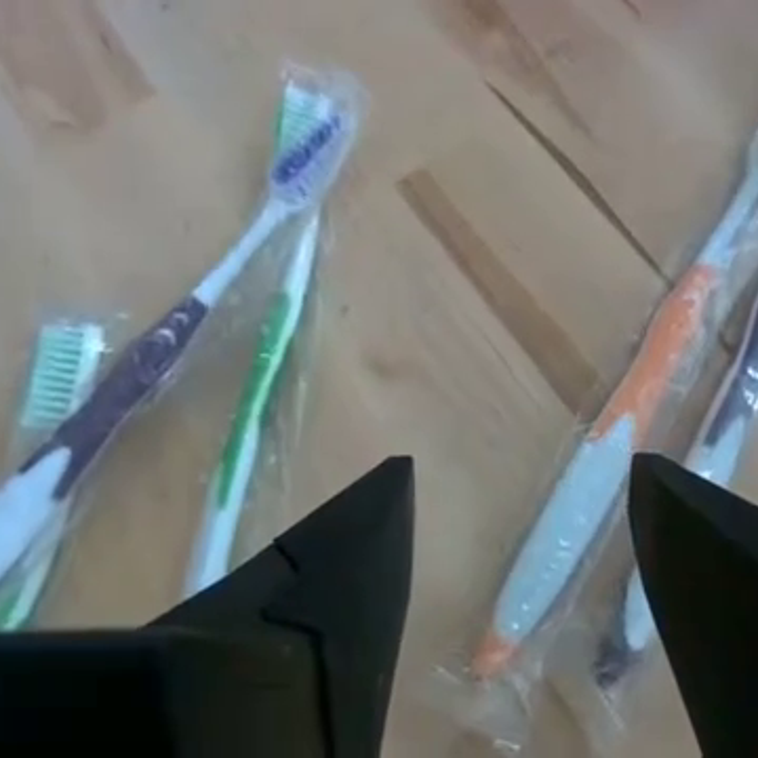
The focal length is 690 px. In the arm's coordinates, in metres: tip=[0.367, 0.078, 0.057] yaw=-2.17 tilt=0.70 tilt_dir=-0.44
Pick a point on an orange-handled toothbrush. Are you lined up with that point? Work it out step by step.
Orange-handled toothbrush: at (613, 474)
Spot straight below the gripper: (549, 535)
Offset right in the image ≈ 0.016 m
Offset up in the image ≈ 0.015 m
Image right, in the arm's axes = (cos(yaw), sin(yaw)) = (cos(-2.17), sin(-2.17)) = (-0.564, -0.826)
Image up, in the arm's axes = (-sin(yaw), cos(yaw)) = (0.826, -0.564)
Move = offset right * image right + offset up * image up = 0.016 * (-0.564, -0.826) + 0.015 * (0.826, -0.564) = (0.003, -0.022) m
Target = tip + move = (0.367, 0.078) + (0.003, -0.022) = (0.370, 0.056) m
Length of the move = sqrt(0.003^2 + (-0.022)^2) = 0.022 m
Lined up (within 0.02 m)? 0.022 >= 0.02, so no
